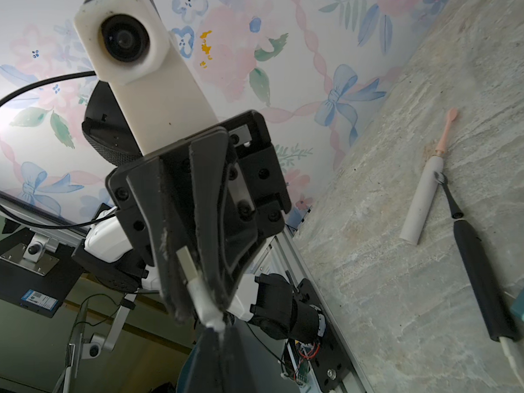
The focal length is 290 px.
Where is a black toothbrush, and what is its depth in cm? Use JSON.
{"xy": [496, 316], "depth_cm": 30.4}
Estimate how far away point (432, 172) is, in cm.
44.8
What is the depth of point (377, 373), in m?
0.413
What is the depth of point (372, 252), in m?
0.510
